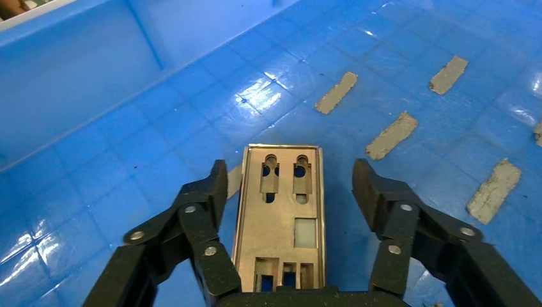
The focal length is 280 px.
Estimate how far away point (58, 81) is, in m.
0.180
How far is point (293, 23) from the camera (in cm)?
25.9
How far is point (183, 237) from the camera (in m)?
0.111
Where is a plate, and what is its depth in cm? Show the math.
Location: (281, 211)
Edge pixels: (238, 218), (323, 217)
Size in pixels = √((323 − 238)² + (218 − 217)²) = 85 px
Actual size ≈ 4.8 cm
Depth = focal length × actual size ÷ size in pixels = 280 × 4.8 ÷ 85 = 15.8 cm
